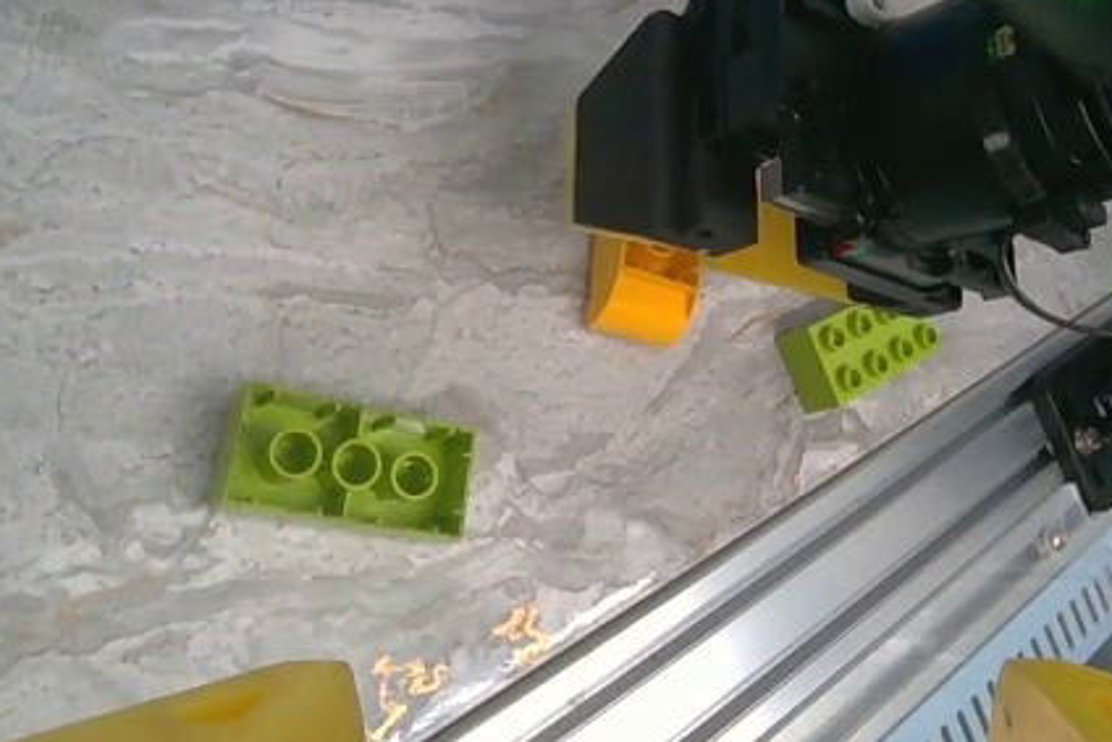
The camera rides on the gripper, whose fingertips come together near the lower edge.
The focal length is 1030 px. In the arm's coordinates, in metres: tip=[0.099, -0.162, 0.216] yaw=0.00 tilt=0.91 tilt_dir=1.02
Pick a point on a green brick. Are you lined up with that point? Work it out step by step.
Green brick: at (313, 457)
Spot straight below the gripper: (222, 663)
Error right in the image ≈ 0.013 m
Error up in the image ≈ 0.051 m
Image right, in the arm's axes = (cos(yaw), sin(yaw)) = (cos(0.00), sin(0.00)) = (1.000, 0.000)
Image up, in the arm's axes = (-sin(yaw), cos(yaw)) = (0.000, 1.000)
Move = error right * image right + error up * image up = 0.013 * (1.000, 0.000) + 0.051 * (0.000, 1.000) = (0.013, 0.051) m
New position = tip + move = (0.099, -0.162) + (0.013, 0.051) = (0.112, -0.111) m
Distance to move = sqrt(0.013^2 + 0.051^2) = 0.053 m
Lined up (within 0.02 m)? 0.053 >= 0.02, so no
